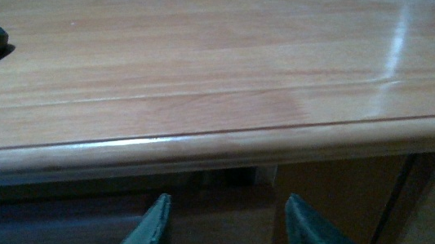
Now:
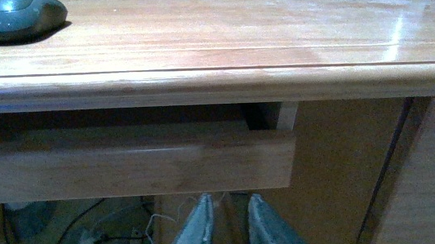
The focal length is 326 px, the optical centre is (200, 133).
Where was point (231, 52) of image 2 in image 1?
[191, 101]
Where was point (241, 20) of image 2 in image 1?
[217, 38]
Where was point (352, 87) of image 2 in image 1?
[344, 152]
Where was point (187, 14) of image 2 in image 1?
[156, 27]
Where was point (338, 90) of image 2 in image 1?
[325, 155]
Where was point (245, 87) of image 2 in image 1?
[203, 159]
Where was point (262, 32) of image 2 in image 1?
[237, 59]
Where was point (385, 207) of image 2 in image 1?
out of view
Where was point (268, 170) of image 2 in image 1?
[243, 237]
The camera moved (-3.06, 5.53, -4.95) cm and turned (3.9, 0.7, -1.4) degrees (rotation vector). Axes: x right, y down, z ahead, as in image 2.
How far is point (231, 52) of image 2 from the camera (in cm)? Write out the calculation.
In image 1: (191, 101)
Lens distortion: small
Corrected for the turn = (191, 101) rotated by (-3.9, -0.7, 1.4) degrees = (188, 123)
Disparity in y = 123 - 52 = 71 px
Pixels from centre = 123 - 133 = -10 px
Depth = (focal length × move down - pixels from centre × move ahead) / disparity = (326 × 5.53 - (-10) × (-4.95)) / 71 = (1802.78 - 49.5) / 71 = 1753.28 / 71 = 24.7 cm
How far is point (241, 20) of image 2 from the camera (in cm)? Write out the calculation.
In image 1: (217, 38)
Lens distortion: small
Corrected for the turn = (217, 38) rotated by (-3.9, -0.7, 1.4) degrees = (215, 62)
Disparity in y = 62 - 20 = 42 px
Pixels from centre = 62 - 133 = -71 px
Depth = (focal length × move down - pixels from centre × move ahead) / disparity = (326 × 5.53 - (-71) × (-4.95)) / 42 = (1802.78 - 351.45) / 42 = 1451.33 / 42 = 34.6 cm
